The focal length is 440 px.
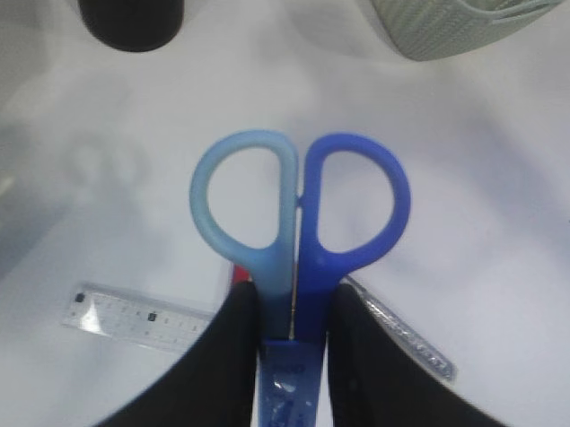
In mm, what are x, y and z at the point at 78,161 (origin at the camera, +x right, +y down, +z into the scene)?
(-146, -37, 315)

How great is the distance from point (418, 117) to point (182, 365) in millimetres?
354

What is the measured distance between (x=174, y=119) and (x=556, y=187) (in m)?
0.344

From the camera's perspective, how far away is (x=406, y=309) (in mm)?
349

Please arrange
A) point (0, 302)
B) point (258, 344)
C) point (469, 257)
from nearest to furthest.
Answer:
1. point (258, 344)
2. point (0, 302)
3. point (469, 257)

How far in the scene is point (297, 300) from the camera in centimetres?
11.0

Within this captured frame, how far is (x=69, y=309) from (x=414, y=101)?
0.318 meters

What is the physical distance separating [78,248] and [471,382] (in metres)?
0.308

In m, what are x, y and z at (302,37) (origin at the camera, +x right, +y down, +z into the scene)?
(0.016, -0.153, 0.379)

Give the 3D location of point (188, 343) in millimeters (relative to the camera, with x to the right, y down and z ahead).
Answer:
(-65, 88, 304)

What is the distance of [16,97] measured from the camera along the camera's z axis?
0.314 meters

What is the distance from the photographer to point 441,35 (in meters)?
0.351

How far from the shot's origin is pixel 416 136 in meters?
0.384

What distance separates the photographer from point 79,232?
12.00 inches

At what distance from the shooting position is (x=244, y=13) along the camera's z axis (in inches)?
14.62

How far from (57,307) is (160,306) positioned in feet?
0.212

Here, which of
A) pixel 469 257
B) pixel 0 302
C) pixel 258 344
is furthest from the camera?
pixel 469 257

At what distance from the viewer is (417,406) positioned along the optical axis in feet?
0.222

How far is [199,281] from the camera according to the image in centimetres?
31.6

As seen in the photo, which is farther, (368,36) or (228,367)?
(368,36)

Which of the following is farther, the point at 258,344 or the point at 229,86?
the point at 229,86

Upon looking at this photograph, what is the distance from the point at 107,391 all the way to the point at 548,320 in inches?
13.63

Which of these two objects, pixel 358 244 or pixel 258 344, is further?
pixel 358 244
